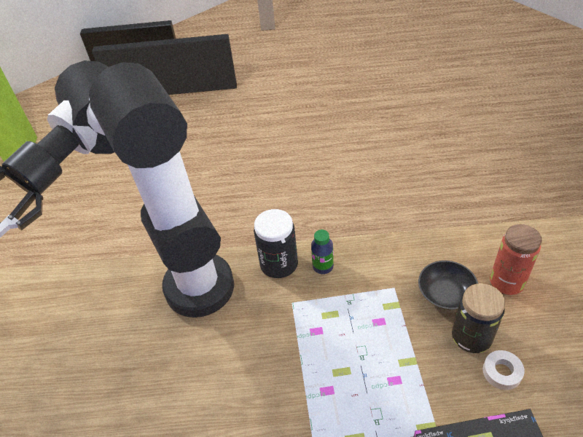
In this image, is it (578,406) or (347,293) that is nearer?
(578,406)

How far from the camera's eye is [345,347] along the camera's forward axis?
1070 mm

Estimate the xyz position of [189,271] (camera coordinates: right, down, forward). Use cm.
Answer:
(-18.6, 9.6, 103.6)

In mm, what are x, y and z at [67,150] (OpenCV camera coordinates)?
(-354, -108, 898)

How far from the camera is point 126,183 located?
2695mm

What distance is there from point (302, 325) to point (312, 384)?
0.12m

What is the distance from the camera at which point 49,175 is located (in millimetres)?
868

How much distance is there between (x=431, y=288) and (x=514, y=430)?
1.034 ft

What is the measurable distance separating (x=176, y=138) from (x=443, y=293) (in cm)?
61.9

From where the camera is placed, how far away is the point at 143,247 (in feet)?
7.95

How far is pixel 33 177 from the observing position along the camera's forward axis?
2.783ft

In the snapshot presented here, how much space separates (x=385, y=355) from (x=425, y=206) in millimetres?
1502

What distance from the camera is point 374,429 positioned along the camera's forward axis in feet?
3.16

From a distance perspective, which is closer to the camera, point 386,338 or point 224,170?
point 386,338

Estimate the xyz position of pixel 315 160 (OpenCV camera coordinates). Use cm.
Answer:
(11.6, -27.6, 270.8)

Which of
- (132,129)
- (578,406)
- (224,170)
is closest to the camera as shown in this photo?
(132,129)

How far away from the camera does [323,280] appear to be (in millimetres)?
1176

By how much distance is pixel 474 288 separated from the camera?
987 millimetres

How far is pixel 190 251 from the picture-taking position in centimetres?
100.3

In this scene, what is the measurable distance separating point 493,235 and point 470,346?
29.9cm

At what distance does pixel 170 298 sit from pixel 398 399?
0.47 meters

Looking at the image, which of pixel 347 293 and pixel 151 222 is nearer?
pixel 151 222

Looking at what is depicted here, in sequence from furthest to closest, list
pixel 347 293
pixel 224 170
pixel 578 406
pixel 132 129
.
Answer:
pixel 224 170, pixel 347 293, pixel 578 406, pixel 132 129
